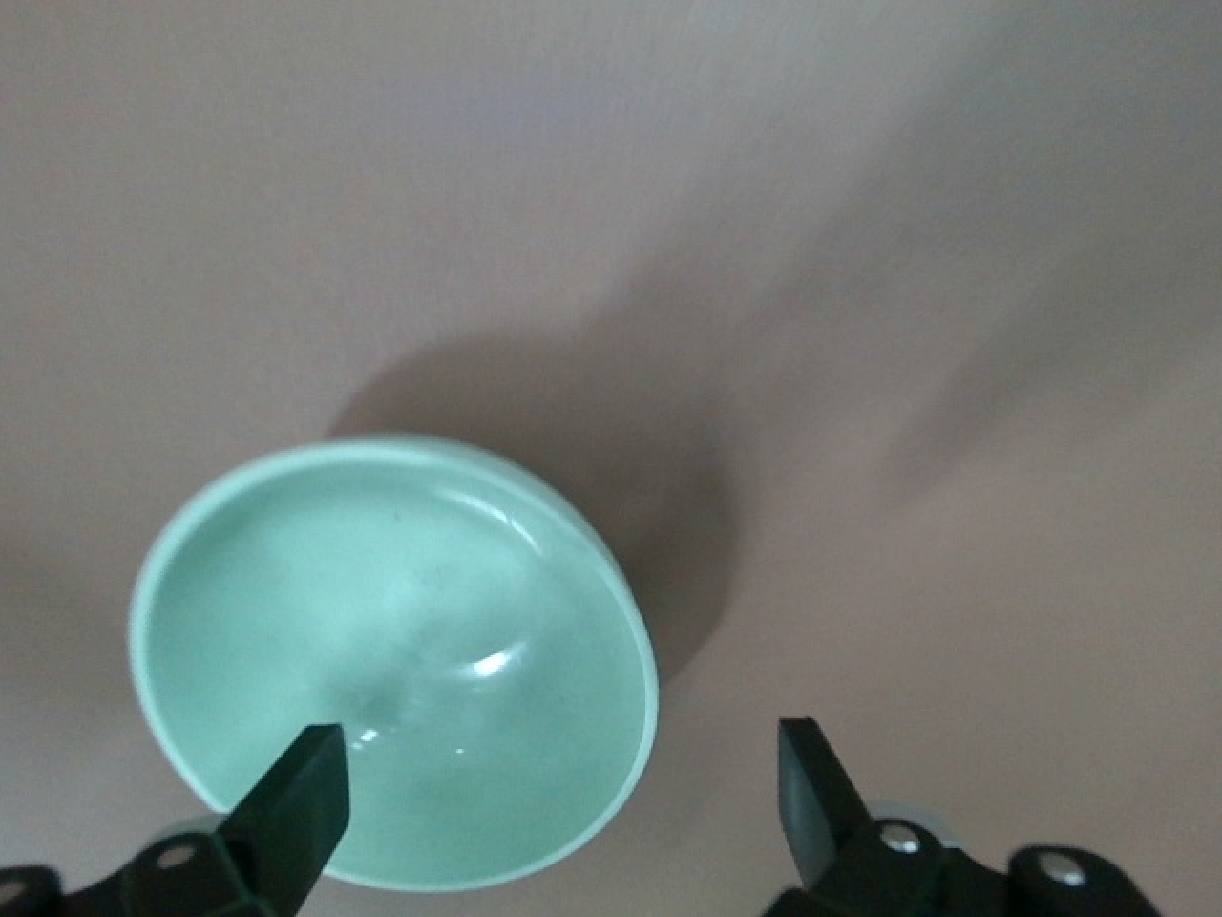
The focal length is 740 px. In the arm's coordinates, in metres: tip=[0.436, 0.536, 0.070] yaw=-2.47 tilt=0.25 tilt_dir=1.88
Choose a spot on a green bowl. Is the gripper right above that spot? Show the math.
Green bowl: pixel (405, 591)
Spot straight below the gripper: (591, 612)
Offset right in the image ≈ -0.056 m
Offset up in the image ≈ 0.001 m
Image right, in the arm's axes = (cos(yaw), sin(yaw)) = (cos(-2.47), sin(-2.47)) = (-0.783, -0.622)
Image up, in the arm's axes = (-sin(yaw), cos(yaw)) = (0.622, -0.783)
Move = offset right × image right + offset up × image up = -0.056 × (-0.783, -0.622) + 0.001 × (0.622, -0.783) = (0.044, 0.034) m
Target = tip + move = (0.436, 0.536) + (0.044, 0.034) = (0.480, 0.570) m
Distance to move = √(0.044² + 0.034²) = 0.056 m
Lined up (within 0.02 m)? 0.056 ≥ 0.02, so no
